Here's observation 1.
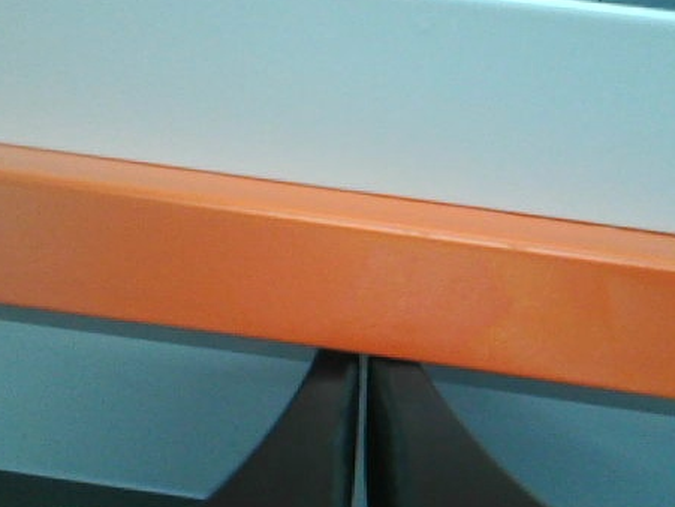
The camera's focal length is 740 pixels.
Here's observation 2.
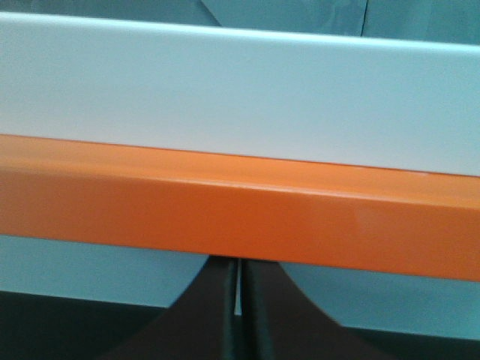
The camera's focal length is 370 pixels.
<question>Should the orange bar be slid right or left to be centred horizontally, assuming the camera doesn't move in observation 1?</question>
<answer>Left</answer>
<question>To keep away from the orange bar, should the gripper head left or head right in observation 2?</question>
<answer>Left</answer>
